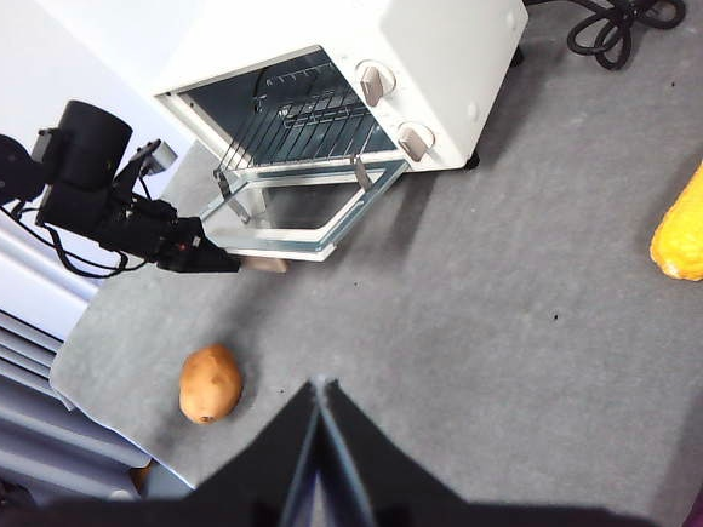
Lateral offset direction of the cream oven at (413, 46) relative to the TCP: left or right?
For alignment with the cream oven at (413, 46), the direction of travel is right.
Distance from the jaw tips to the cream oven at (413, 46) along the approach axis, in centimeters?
Depth-wise, along the approach, the cream oven at (413, 46) lies in front of the fingers by 38.4 centimeters.
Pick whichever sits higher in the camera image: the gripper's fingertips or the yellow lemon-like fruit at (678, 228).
The yellow lemon-like fruit at (678, 228) is higher in the camera image.
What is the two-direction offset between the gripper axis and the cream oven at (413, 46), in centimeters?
The in-plane displacement from the gripper axis to the cream oven at (413, 46) amounts to 7.5 centimeters to the right and 9.4 centimeters up.
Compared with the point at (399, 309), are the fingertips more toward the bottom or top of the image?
The fingertips are nearer the bottom of the image than the point at (399, 309).
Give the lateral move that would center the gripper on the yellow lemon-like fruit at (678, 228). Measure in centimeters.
The lateral move that lines the hand up with the yellow lemon-like fruit at (678, 228) is 23.7 centimeters to the right.
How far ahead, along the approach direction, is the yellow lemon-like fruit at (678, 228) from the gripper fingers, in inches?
The yellow lemon-like fruit at (678, 228) lies ahead of the gripper tips, along the gripper axis, by 9.5 inches.
